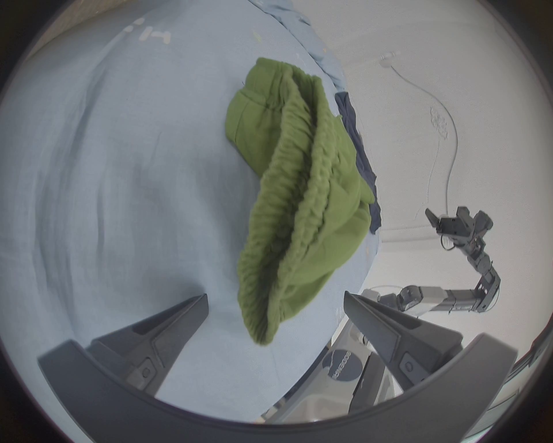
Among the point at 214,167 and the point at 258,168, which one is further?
the point at 258,168

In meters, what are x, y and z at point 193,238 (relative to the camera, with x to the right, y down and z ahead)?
(-0.052, 0.010, 0.087)

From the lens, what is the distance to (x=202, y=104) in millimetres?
94

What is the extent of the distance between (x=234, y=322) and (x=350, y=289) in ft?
1.006

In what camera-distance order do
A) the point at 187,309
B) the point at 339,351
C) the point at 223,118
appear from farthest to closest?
the point at 339,351
the point at 223,118
the point at 187,309

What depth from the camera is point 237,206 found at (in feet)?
0.375

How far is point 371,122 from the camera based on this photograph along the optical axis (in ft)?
2.597

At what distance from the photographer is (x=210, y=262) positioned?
0.305ft

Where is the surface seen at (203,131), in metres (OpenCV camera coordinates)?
(-0.055, -0.068, 0.096)

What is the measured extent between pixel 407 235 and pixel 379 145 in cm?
59.0

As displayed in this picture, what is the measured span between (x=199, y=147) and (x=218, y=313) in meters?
0.119

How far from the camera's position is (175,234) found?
7.8 cm

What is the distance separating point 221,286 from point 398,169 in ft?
3.475

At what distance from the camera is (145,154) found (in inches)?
2.61

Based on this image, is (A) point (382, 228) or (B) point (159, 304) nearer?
(B) point (159, 304)

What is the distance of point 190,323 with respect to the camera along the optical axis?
63mm

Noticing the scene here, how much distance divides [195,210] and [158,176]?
0.031 meters

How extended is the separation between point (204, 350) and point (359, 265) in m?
0.426

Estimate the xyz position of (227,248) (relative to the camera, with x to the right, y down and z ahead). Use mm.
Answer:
(-35, 19, 104)

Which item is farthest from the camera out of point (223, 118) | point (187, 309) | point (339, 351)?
point (339, 351)

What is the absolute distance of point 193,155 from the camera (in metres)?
0.090

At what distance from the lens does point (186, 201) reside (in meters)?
0.085

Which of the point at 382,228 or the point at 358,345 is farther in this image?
the point at 382,228
